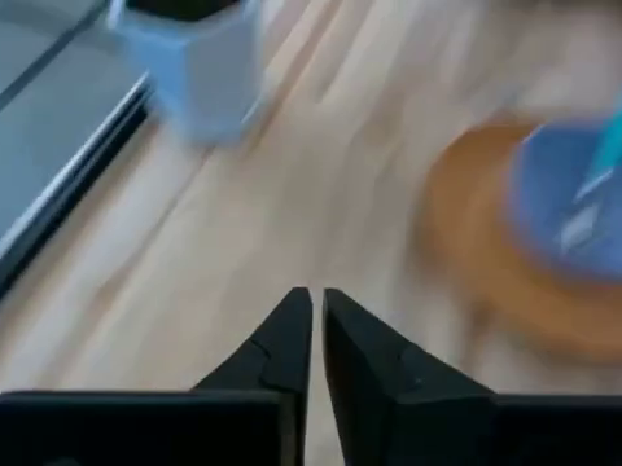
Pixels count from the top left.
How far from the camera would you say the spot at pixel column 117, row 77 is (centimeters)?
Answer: I'd say 208.8 cm.
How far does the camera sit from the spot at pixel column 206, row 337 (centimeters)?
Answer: 35.6 cm from the camera.
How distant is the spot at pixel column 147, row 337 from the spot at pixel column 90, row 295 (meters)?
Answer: They're about 0.071 m apart.
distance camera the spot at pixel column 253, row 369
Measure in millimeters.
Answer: About 63 mm from the camera.
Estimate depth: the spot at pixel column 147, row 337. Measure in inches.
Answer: The camera is 13.9 in from the spot at pixel column 147, row 337.
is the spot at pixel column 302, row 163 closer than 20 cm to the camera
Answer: no
